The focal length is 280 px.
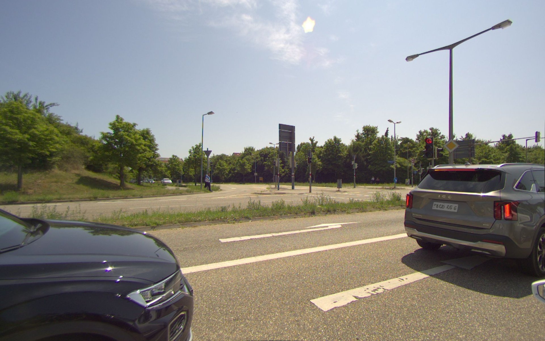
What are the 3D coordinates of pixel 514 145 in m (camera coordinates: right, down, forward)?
(62.29, -6.72, 72.48)

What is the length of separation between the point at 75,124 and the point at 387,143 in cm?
5335

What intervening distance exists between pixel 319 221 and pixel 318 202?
3.35 m

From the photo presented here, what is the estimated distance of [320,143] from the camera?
7713cm

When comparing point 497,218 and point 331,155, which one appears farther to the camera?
point 331,155

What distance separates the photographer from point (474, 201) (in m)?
4.22

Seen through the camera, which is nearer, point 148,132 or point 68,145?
point 68,145

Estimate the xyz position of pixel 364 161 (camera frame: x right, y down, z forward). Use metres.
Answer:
(19.29, -2.21, 59.62)

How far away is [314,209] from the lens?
10.3m

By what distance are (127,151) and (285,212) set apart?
24500mm

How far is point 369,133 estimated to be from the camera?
62.9 m

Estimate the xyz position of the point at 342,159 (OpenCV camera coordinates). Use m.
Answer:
(15.10, -2.79, 61.97)

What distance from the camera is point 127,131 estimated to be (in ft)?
92.7

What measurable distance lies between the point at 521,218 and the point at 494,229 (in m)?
0.39

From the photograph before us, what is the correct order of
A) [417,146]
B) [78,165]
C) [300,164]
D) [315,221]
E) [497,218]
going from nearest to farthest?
1. [497,218]
2. [315,221]
3. [78,165]
4. [417,146]
5. [300,164]

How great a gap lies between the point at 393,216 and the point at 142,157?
2747cm

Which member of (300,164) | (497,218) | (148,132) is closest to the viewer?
(497,218)

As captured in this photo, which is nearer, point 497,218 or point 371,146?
point 497,218

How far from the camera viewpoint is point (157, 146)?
3964 centimetres

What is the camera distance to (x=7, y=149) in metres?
18.7

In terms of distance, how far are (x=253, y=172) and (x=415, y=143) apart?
38355 mm

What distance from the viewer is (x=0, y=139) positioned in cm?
1920

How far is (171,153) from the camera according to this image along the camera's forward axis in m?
52.6
